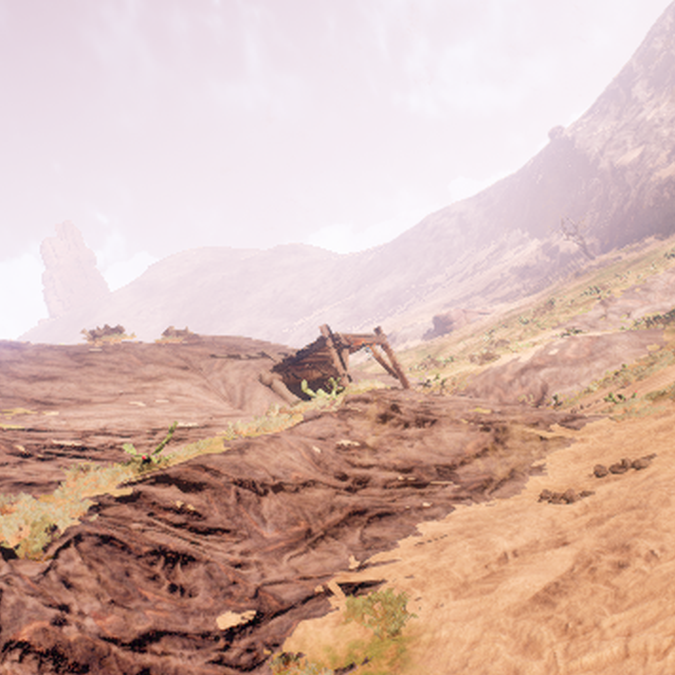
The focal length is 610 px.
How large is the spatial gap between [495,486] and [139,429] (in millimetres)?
6654

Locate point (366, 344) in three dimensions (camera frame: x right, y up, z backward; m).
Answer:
(0.96, -0.20, -20.40)

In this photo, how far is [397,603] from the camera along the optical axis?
5.07 metres

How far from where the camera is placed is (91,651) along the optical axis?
4.53m

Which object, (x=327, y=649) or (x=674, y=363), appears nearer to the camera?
(x=327, y=649)

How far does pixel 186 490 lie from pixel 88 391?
8.70 meters

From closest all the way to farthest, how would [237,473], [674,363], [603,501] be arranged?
1. [603,501]
2. [237,473]
3. [674,363]

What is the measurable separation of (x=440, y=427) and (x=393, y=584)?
16.1 ft

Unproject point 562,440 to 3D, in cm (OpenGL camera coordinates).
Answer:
(363, -166, -999)

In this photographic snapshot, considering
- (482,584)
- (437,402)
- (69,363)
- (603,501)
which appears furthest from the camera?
(69,363)

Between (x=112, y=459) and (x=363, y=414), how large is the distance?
13.3 feet

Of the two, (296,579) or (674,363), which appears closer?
(296,579)

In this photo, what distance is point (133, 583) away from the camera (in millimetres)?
5328

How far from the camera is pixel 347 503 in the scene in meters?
7.53

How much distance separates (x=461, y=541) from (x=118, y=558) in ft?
10.8

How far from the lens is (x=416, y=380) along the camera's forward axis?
2768 centimetres

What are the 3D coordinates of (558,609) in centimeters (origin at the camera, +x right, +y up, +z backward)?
(156, -192, -443)

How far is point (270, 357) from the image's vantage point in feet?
65.1

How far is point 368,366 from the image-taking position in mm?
57802

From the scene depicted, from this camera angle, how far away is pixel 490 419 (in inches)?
416

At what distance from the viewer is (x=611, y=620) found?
12.9 feet

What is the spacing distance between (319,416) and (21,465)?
14.6 ft

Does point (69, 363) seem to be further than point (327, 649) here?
Yes
